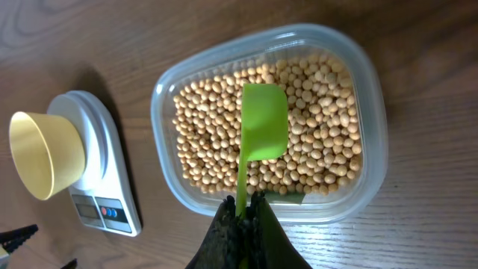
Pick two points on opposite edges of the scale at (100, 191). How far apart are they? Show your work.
Real span ≈ 22.0 cm
Edge pixels: (73, 90), (112, 232)
Span in the image = √((112 - 73)² + (232 - 90)²) = 147 px
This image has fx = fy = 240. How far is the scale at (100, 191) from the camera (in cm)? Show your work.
Distance from the camera = focal length × real span / span in the image = 240 × 22.0 / 147 = 35.9 cm
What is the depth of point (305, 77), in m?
0.168
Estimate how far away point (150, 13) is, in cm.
27.8
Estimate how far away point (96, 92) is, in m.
0.357
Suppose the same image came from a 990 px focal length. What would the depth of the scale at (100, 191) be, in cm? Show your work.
Distance from the camera = focal length × real span / span in the image = 990 × 22.0 / 147 = 148.2 cm
